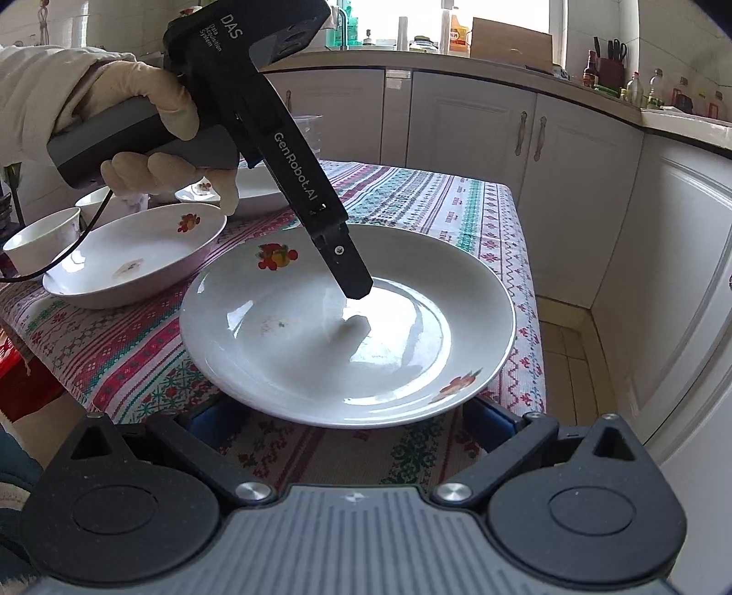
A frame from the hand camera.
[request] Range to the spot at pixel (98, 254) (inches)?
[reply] 10.7 inches from the camera.
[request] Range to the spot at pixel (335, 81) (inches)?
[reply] 36.5 inches from the camera.
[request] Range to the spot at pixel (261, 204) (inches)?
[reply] 13.2 inches from the camera.
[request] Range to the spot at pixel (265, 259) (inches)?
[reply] 9.2 inches from the camera.
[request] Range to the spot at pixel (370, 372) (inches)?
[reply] 6.7 inches from the camera.
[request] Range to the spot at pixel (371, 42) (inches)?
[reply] 48.0 inches from the camera.
